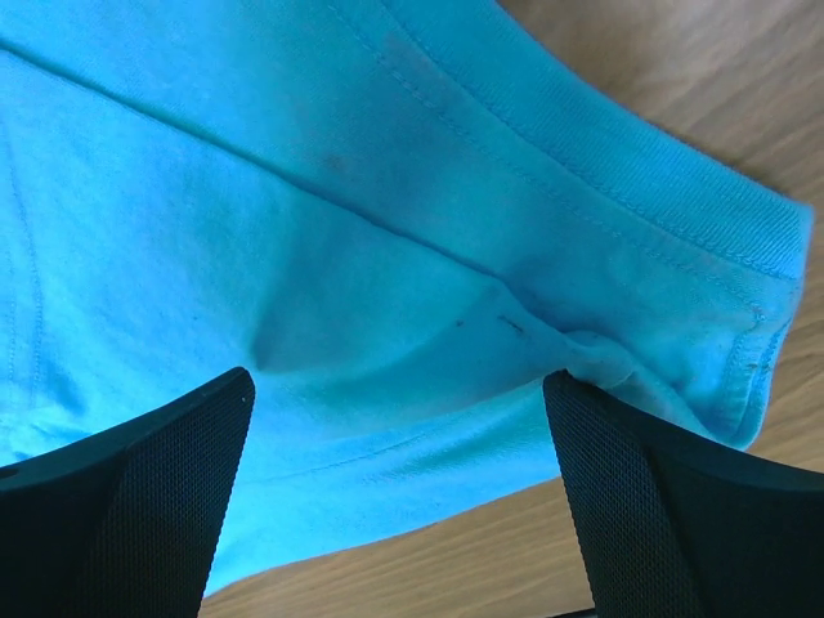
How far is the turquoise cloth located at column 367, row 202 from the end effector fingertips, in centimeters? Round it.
5 cm
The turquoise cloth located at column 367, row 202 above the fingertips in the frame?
yes
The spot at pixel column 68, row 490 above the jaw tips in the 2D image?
no
